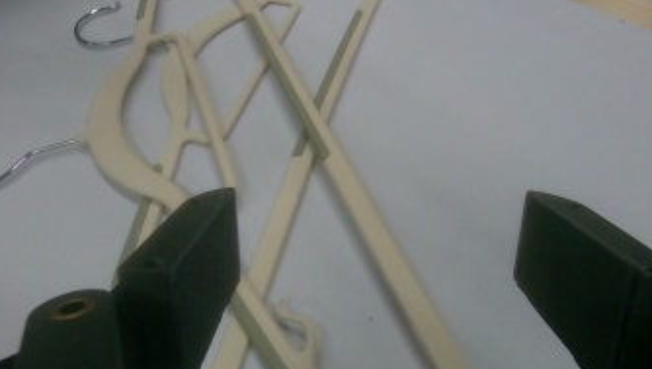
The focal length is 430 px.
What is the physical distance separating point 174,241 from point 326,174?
6.62 inches

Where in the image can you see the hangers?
[317,147]

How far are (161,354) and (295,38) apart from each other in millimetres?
279

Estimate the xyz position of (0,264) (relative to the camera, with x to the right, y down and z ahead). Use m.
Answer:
(-0.159, 0.039, 0.212)

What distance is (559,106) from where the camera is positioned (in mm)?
270

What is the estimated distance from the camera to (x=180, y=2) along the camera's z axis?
0.339 metres

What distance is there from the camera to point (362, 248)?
0.703ft

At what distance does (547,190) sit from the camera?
23.3 centimetres

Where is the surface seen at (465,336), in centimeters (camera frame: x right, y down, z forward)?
(6.3, 6.8, 18.8)

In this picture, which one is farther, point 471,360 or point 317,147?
point 317,147

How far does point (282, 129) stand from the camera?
261 mm

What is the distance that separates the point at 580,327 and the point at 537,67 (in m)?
0.260

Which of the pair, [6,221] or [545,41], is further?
[545,41]

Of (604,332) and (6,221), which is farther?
(6,221)

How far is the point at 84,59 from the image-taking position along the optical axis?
30.0 centimetres

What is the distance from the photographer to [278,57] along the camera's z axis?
0.971 feet

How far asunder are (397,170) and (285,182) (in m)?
0.063

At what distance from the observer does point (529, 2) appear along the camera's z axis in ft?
1.107
